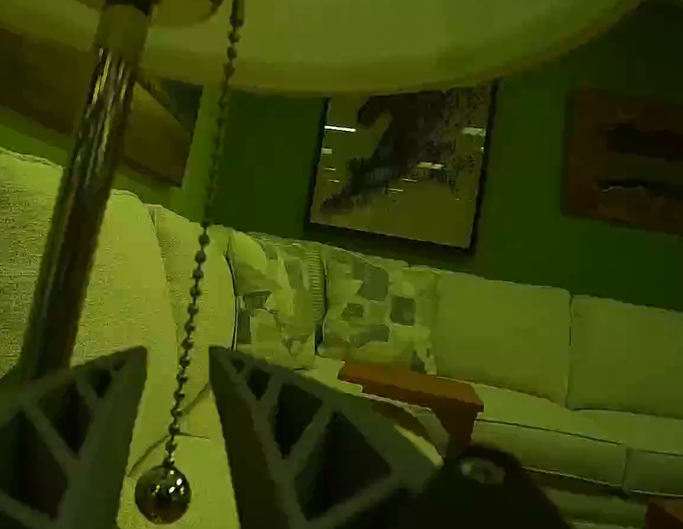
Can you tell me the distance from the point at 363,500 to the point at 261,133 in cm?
285.5

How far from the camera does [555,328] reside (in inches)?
99.86

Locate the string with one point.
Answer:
[204,234]

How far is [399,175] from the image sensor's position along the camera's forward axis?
283.4 centimetres

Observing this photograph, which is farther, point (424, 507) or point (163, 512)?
point (163, 512)

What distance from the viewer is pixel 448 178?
2.834 m

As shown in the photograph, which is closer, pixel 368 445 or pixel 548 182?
pixel 368 445

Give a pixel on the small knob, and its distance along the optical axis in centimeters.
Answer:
[162, 493], 13.5 centimeters

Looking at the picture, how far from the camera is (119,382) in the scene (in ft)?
0.328

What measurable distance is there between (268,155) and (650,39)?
1.938 meters

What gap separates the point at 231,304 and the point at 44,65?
2.950 ft

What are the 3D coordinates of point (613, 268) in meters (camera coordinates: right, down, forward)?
(1.251, 0.026, 2.844)

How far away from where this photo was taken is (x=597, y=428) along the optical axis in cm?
210.6

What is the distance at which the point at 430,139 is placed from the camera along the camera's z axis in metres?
2.835

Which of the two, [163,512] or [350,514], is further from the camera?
[163,512]

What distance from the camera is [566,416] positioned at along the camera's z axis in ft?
7.124

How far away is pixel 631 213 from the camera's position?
284.7cm

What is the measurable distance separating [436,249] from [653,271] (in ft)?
3.256

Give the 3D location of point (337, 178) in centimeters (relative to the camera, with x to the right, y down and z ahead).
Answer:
(0.7, -40.7, 283.2)
